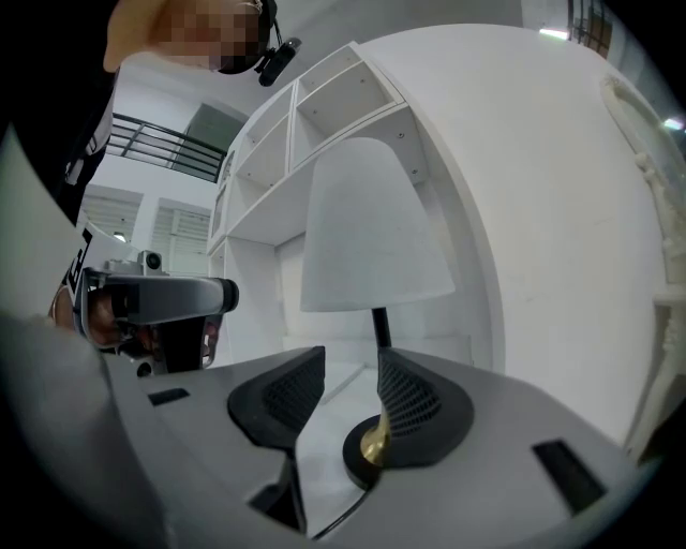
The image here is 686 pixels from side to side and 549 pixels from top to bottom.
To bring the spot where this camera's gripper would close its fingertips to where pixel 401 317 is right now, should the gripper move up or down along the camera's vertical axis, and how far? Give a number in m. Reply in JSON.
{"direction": "down", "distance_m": 0.080}

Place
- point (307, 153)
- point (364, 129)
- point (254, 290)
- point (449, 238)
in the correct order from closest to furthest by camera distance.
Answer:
point (364, 129) < point (307, 153) < point (449, 238) < point (254, 290)

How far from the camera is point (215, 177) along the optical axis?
1854mm

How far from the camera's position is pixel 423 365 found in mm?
76

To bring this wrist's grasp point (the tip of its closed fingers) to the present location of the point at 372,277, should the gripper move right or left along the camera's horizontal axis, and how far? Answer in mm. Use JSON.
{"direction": "right", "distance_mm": 24}

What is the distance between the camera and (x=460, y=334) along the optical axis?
34.1 centimetres

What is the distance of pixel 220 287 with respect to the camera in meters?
0.092

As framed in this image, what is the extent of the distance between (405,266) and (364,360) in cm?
44.4

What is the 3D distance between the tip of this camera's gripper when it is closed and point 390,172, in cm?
15.4

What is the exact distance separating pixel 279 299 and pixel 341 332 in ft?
1.009

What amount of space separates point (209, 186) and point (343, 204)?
8.644 ft

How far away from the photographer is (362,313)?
48.4 cm

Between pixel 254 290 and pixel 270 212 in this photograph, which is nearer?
pixel 270 212

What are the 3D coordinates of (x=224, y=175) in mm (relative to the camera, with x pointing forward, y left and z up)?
(574, 572, 438)

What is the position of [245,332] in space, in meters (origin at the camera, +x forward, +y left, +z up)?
(0.495, 0.363, -0.220)

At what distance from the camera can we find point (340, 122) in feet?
1.527

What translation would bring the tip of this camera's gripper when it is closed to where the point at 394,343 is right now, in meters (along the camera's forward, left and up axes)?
(0.322, -0.137, -0.155)

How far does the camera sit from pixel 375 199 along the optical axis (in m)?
0.126

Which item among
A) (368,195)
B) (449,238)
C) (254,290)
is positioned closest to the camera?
(368,195)

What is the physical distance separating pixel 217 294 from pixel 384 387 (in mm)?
129

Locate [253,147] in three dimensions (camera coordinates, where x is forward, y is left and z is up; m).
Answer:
(0.637, 0.486, 0.626)

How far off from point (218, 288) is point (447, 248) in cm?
43.7

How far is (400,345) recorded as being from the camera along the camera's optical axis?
16.56 inches

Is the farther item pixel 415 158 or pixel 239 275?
pixel 239 275

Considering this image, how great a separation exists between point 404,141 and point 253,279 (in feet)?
2.062

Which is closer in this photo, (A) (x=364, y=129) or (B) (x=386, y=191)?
(B) (x=386, y=191)

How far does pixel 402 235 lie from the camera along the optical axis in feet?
0.398
